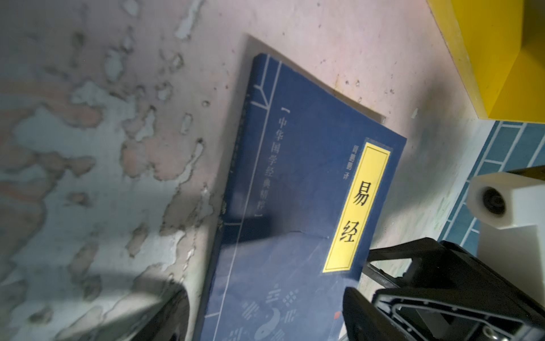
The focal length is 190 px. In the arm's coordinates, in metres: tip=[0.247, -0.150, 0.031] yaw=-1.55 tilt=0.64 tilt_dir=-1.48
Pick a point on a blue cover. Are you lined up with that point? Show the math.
Blue cover: pixel (273, 299)
Going straight down, the gripper lands at: (250, 280)
Offset right in the picture ≈ 0.014 m
Offset up in the picture ≈ -0.021 m
Picture right, in the arm's axes = (cos(yaw), sin(yaw)) = (cos(-1.55), sin(-1.55)) = (0.021, -1.000)
Picture up, in the arm's axes = (-sin(yaw), cos(yaw)) = (1.000, 0.021)
Move = offset right · picture right + offset up · picture up = 0.014 · (0.021, -1.000) + (-0.021) · (1.000, 0.021) = (-0.021, -0.014) m
New position = tip + move = (0.247, -0.150) + (-0.021, -0.014) = (0.226, -0.164) m
Length of the move = √((-0.021)² + (-0.014)²) = 0.025 m
Lined up (within 0.02 m)? 0.025 ≥ 0.02, so no
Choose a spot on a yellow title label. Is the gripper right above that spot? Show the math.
Yellow title label: pixel (371, 166)
Going straight down, the gripper lands at: (250, 280)
Offset right in the picture ≈ 0.091 m
Offset up in the picture ≈ 0.044 m
Picture right, in the arm's axes = (cos(yaw), sin(yaw)) = (cos(-1.55), sin(-1.55)) = (0.021, -1.000)
Picture up, in the arm's axes = (-sin(yaw), cos(yaw)) = (1.000, 0.021)
Move = offset right · picture right + offset up · picture up = 0.091 · (0.021, -1.000) + 0.044 · (1.000, 0.021) = (0.046, -0.090) m
New position = tip + move = (0.247, -0.150) + (0.046, -0.090) = (0.293, -0.240) m
Length of the move = √(0.046² + (-0.090)²) = 0.101 m
Lined up (within 0.02 m)? 0.101 ≥ 0.02, so no
